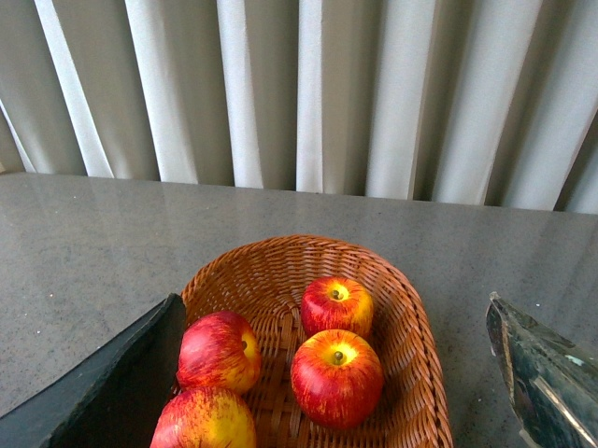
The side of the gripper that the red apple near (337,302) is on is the right.
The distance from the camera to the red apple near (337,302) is 33.3 centimetres.
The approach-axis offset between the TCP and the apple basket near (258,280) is 26.9 centimetres.
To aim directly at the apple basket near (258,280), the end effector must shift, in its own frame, down.
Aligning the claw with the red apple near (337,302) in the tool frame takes 2.7 centimetres to the right and 15.4 centimetres down.
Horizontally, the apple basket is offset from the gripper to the left.
